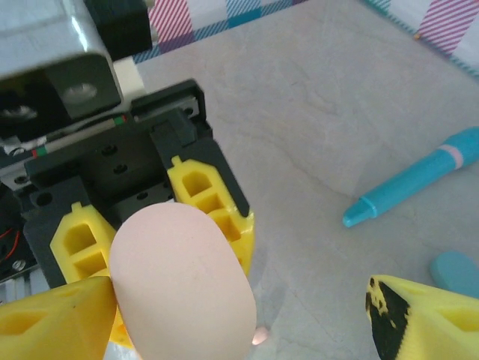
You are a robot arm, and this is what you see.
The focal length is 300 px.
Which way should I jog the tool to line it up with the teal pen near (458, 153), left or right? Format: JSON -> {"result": "right"}
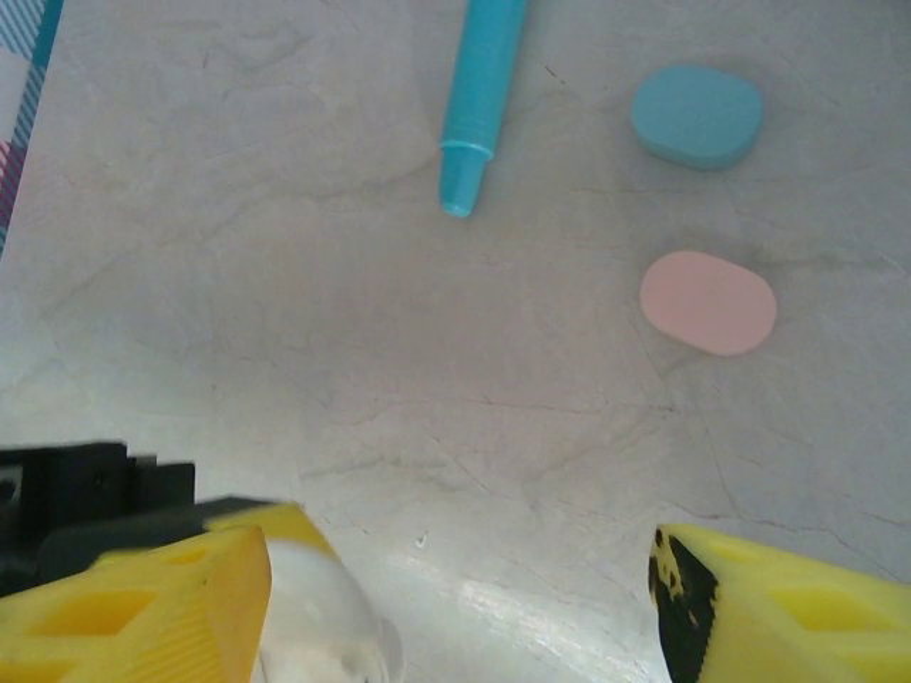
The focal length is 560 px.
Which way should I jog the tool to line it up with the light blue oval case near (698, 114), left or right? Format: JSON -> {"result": "right"}
